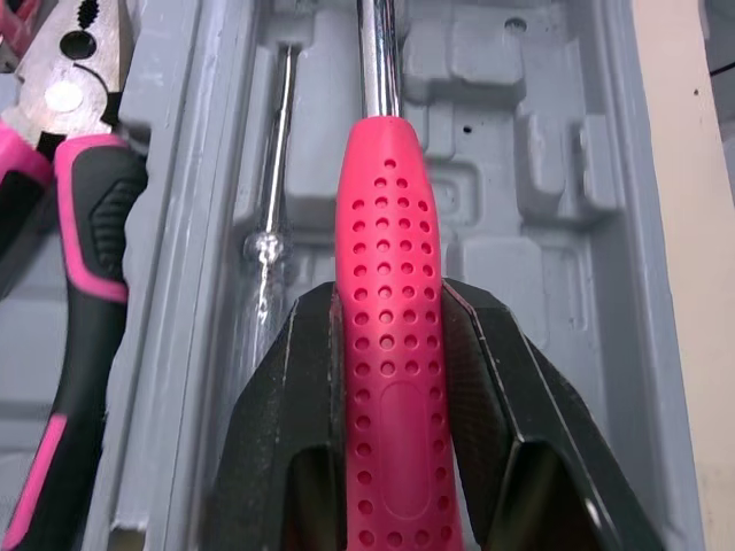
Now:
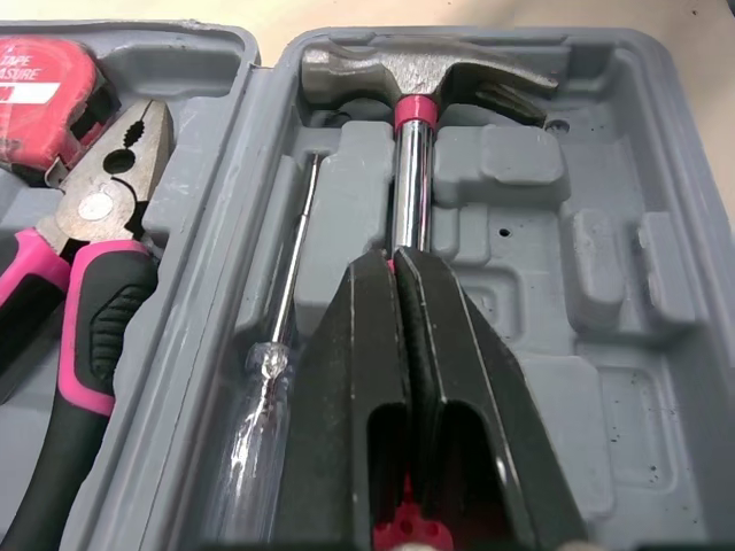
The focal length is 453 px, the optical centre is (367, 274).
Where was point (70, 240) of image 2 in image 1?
[43, 133]
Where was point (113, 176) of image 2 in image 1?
[75, 62]
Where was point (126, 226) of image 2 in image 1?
[102, 119]
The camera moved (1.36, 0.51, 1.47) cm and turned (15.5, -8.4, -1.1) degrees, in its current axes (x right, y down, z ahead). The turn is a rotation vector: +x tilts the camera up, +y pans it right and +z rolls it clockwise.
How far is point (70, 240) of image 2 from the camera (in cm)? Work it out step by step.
In image 1: (43, 133)
Lens distortion: small
Without the rotation = (43, 133) rotated by (-15.5, 8.4, 1.1) degrees = (147, 261)
Disparity in x = 147 - 70 = 77 px
Pixels from centre = 147 - 367 = -220 px
Depth = (focal length * move right - pixels from centre * move ahead) / disparity = (453 * 1.36 - (-220) * 1.47) / 77 = (616.08 - (-323.4)) / 77 = 939.48 / 77 = 12.2 cm
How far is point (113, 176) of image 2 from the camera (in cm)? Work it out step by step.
In image 1: (75, 62)
Lens distortion: small
Without the rotation = (75, 62) rotated by (-15.5, 8.4, 1.1) degrees = (182, 203)
Disparity in x = 182 - 113 = 69 px
Pixels from centre = 182 - 367 = -185 px
Depth = (focal length * move right - pixels from centre * move ahead) / disparity = (453 * 1.36 - (-185) * 1.47) / 69 = (616.08 - (-271.95)) / 69 = 888.03 / 69 = 12.9 cm
